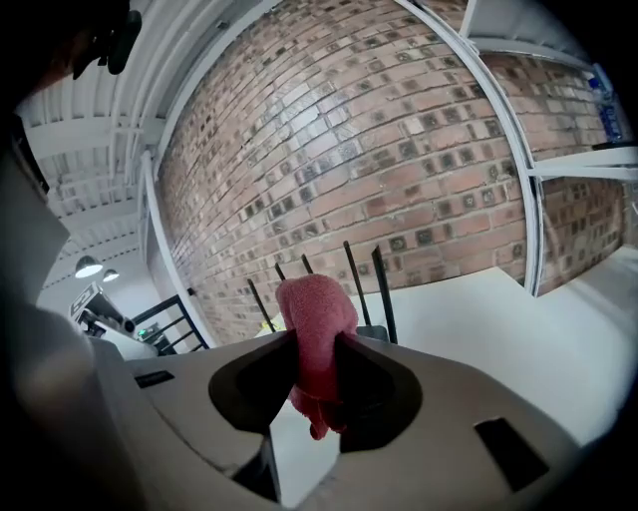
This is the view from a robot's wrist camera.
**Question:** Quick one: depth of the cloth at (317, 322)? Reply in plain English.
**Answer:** The cloth at (317, 322) is at a depth of 3.7 in.

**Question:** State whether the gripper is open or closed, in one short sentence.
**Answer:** The gripper is closed on something.

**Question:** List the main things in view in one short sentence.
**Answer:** In view are a pink cloth held in a gripper, a brick wall, a white surface, some thin black prongs, a black railing, ceiling lights and a blue-labelled bottle.

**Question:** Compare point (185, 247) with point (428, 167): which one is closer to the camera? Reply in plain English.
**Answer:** Comparing how far point (185, 247) and point (428, 167) are from the camera, the nearer is point (428, 167).

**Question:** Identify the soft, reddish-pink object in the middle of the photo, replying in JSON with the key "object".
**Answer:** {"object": "cloth"}

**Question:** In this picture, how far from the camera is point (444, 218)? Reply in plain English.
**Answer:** The camera sees point (444, 218) at a depth of 13.7 in.

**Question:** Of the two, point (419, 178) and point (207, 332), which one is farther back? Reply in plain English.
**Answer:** Of point (419, 178) and point (207, 332), the more distant from the viewpoint is point (207, 332).

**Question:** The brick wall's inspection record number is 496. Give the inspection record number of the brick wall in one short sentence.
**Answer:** The brick wall's inspection record number is 496.

